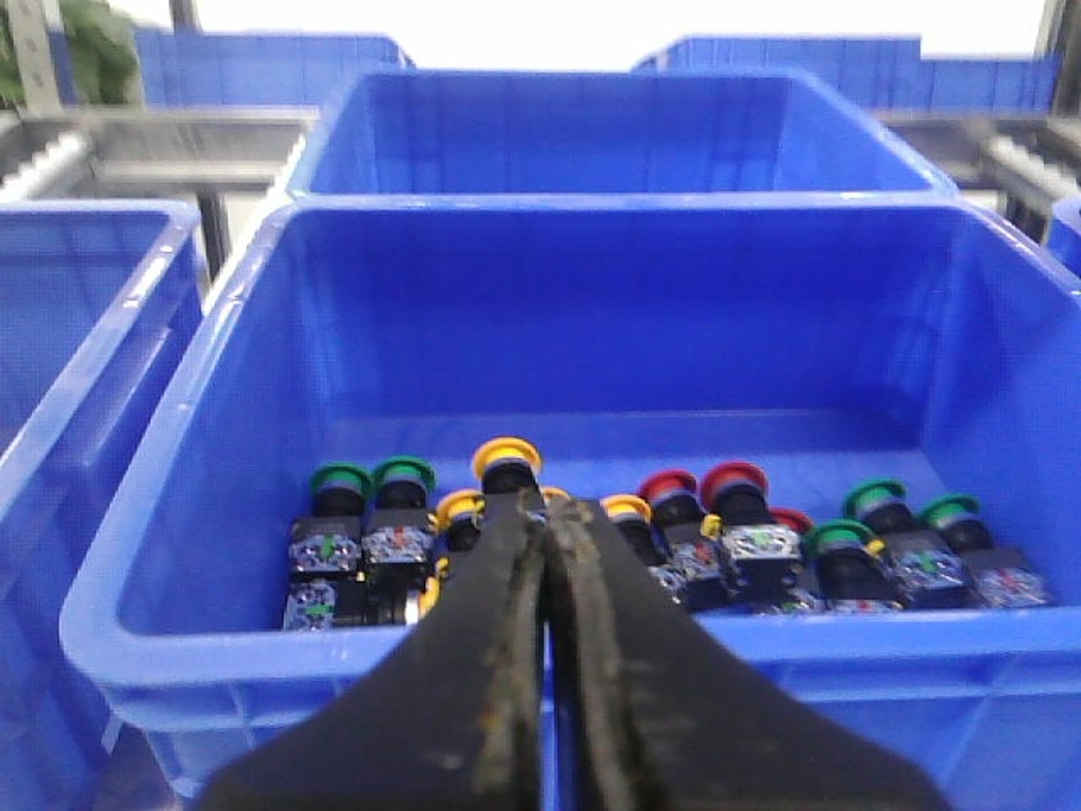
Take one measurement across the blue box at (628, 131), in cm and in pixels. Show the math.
Physical span: about 43.0 cm
Endpoints: (313, 133), (887, 130)
Span in pixels = sqrt((887 - 313)^2 + (133 - 130)^2) = 574 px
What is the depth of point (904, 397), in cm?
57.3
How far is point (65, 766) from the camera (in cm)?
32.7
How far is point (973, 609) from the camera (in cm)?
43.2
